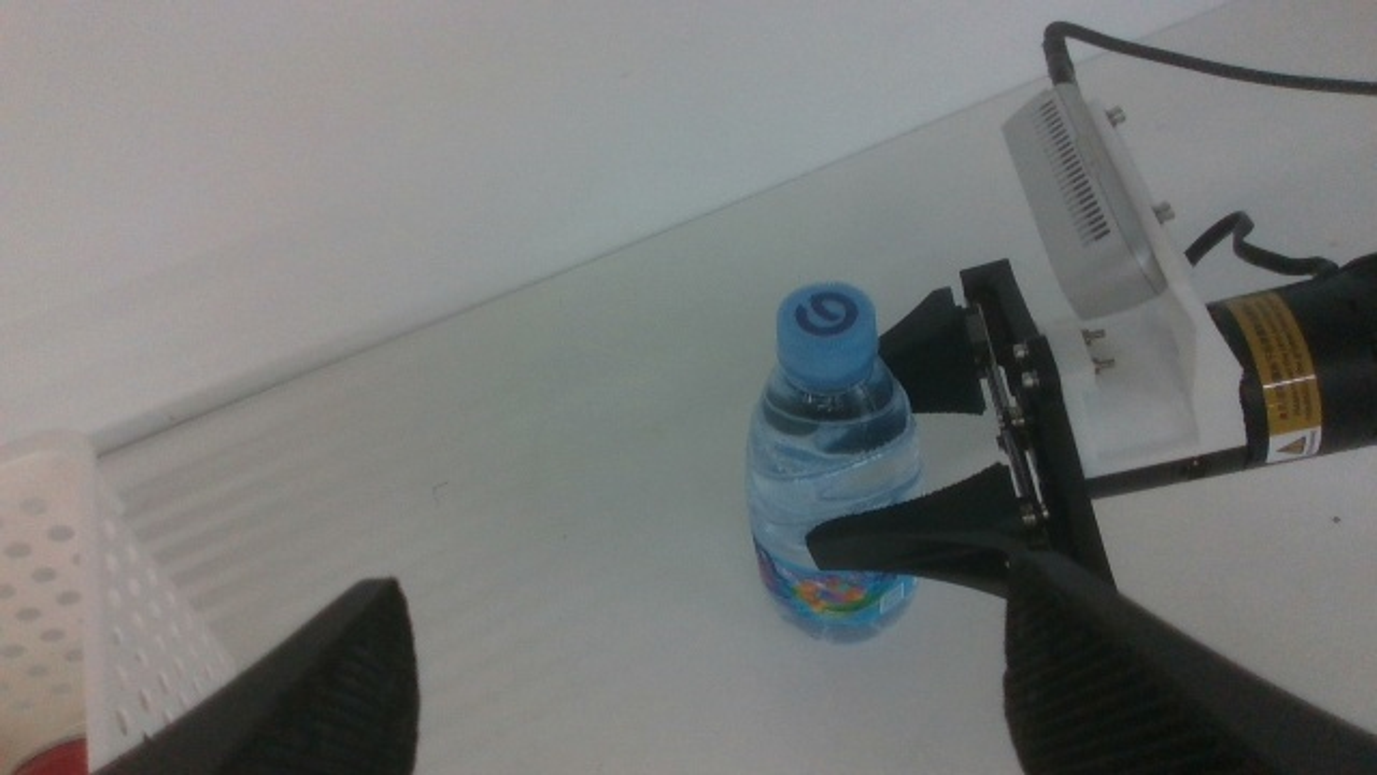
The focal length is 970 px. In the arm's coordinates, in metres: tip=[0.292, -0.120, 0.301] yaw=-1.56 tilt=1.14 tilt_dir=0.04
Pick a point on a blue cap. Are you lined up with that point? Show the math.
Blue cap: at (825, 323)
Spot straight below the gripper: below the image
Error right in the image ~ 0.031 m
Error up in the image ~ 0.164 m
Image right, in the arm's axes = (cos(yaw), sin(yaw)) = (cos(-1.56), sin(-1.56)) = (0.011, -1.000)
Image up, in the arm's axes = (-sin(yaw), cos(yaw)) = (1.000, 0.011)
Move = error right * image right + error up * image up = 0.031 * (0.011, -1.000) + 0.164 * (1.000, 0.011) = (0.164, -0.029) m
New position = tip + move = (0.292, -0.120) + (0.164, -0.029) = (0.456, -0.149) m
Distance to move = sqrt(0.164**2 + (-0.029)**2) = 0.167 m
Lined up (within 0.02 m)? 0.167 >= 0.02, so no
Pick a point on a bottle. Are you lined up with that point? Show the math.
Bottle: at (833, 466)
Spot straight below the gripper: below the image
Error right in the image ~ 0.033 m
Error up in the image ~ 0.145 m
Image right, in the arm's axes = (cos(yaw), sin(yaw)) = (cos(-1.56), sin(-1.56)) = (0.011, -1.000)
Image up, in the arm's axes = (-sin(yaw), cos(yaw)) = (1.000, 0.011)
Move = error right * image right + error up * image up = 0.033 * (0.011, -1.000) + 0.145 * (1.000, 0.011) = (0.145, -0.031) m
New position = tip + move = (0.292, -0.120) + (0.145, -0.031) = (0.437, -0.151) m
Distance to move = sqrt(0.145**2 + (-0.031)**2) = 0.148 m
Lined up (within 0.02 m)? 0.148 >= 0.02, so no
